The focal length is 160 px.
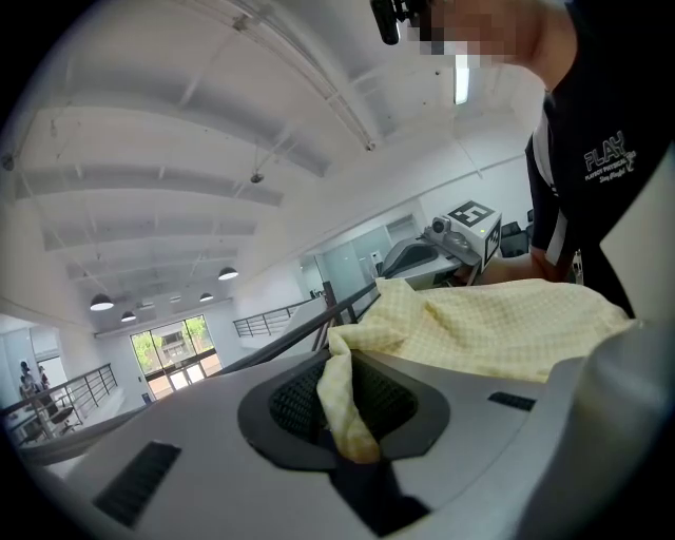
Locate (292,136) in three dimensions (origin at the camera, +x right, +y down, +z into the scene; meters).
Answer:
(-0.757, -2.249, 2.137)

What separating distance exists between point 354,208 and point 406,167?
4.235 ft

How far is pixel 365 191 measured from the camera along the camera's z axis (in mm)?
2979

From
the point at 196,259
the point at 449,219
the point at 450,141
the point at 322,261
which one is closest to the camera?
the point at 449,219

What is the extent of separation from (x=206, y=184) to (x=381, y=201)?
3.427 metres

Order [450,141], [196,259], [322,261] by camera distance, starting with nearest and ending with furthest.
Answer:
[450,141]
[196,259]
[322,261]

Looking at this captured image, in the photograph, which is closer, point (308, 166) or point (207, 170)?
point (207, 170)

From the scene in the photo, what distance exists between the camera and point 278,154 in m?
2.254

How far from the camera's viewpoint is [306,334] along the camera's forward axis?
1.097m

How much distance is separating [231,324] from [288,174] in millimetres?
6992

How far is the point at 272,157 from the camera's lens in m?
2.361

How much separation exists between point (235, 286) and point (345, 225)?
5340 mm

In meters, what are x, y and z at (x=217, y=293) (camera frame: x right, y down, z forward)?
(-5.195, 0.987, 5.894)

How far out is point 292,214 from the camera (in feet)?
12.855

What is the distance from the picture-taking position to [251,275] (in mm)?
5223

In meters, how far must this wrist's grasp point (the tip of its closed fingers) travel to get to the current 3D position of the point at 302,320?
3.132

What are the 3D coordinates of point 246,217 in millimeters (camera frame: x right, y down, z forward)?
(-2578, -1499, 3992)

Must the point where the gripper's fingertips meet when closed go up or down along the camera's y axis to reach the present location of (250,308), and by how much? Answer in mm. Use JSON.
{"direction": "down", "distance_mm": 1488}

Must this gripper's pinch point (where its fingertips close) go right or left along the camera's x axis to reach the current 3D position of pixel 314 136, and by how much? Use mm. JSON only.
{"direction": "left", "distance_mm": 414}

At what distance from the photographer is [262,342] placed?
5.865 metres

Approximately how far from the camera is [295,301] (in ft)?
15.660

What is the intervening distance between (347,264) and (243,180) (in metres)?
4.012

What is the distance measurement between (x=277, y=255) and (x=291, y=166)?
2.535 metres

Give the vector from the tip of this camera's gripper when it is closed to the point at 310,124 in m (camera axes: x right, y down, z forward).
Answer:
(-0.450, -2.413, 1.902)

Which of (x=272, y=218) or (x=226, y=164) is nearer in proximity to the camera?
(x=226, y=164)

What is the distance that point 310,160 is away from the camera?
2.869 metres
